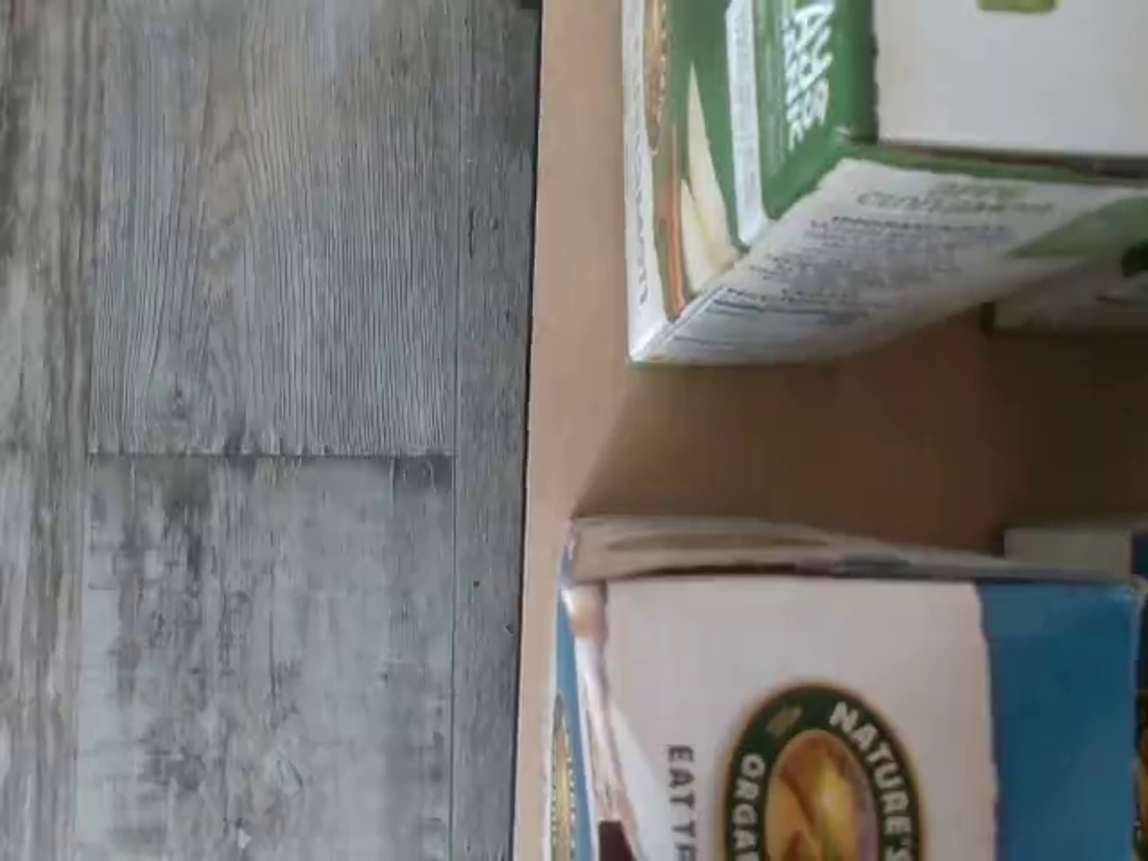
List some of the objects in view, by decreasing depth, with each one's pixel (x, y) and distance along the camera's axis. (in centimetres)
1. green and white box: [1105, 295], 27.6 cm
2. green and white box: [806, 178], 13.8 cm

